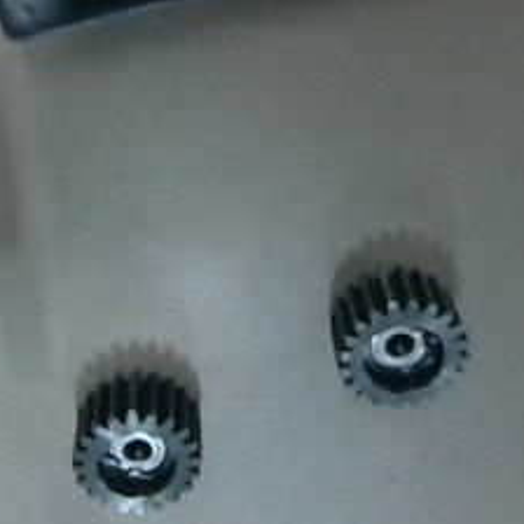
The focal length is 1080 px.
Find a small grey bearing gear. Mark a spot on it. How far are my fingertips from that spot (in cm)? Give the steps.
Where the fingertips would meet: at (312, 503), depth ≈ 16.0 cm
Small grey bearing gear: at (136, 459), depth ≈ 19.0 cm
Ahead = object depth - fingertip depth = 19.0 - 16.0 = 3.0 cm
Right of the fingertips ≈ -2.8 cm
Down from the fingertips ≈ 0.3 cm
Total distance = √(ahead² + right² + down²) = √(3.0² + (-2.8)² + 0.3²) = 4.1 cm
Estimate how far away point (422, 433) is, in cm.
19.9
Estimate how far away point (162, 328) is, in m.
0.19
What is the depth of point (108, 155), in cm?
17.2
